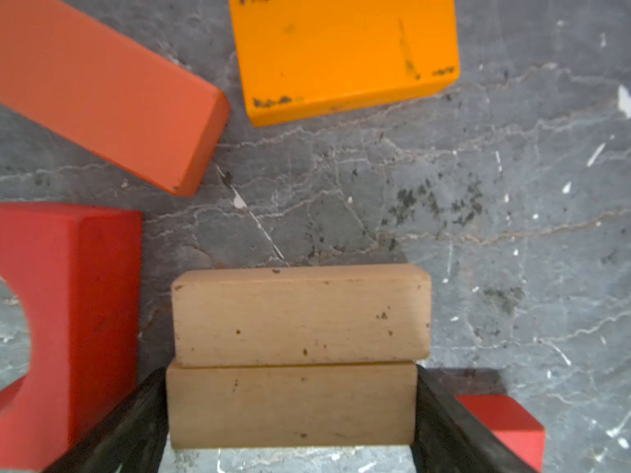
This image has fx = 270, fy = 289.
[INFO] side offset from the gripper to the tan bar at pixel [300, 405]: Right by 0.4cm.
